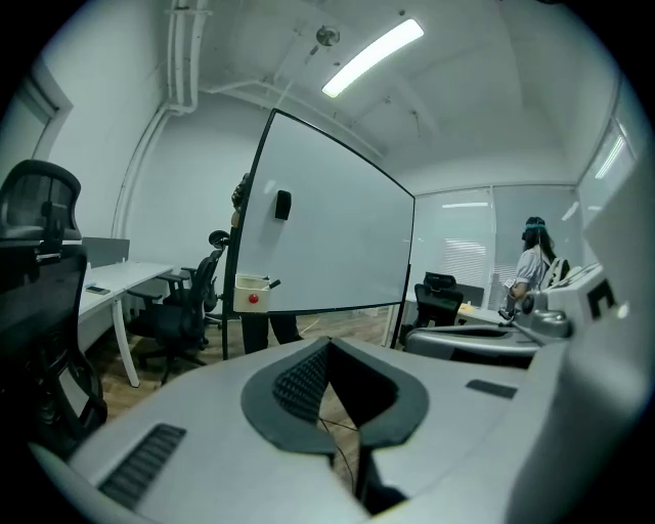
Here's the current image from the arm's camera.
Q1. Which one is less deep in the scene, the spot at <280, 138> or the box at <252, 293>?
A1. box at <252, 293>

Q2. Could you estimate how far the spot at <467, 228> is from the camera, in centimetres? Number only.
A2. 195.2

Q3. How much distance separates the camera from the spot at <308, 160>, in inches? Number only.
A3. 24.3

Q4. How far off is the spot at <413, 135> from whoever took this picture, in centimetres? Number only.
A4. 228.6

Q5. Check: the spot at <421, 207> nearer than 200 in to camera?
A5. Yes

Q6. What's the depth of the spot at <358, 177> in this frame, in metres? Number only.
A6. 0.787

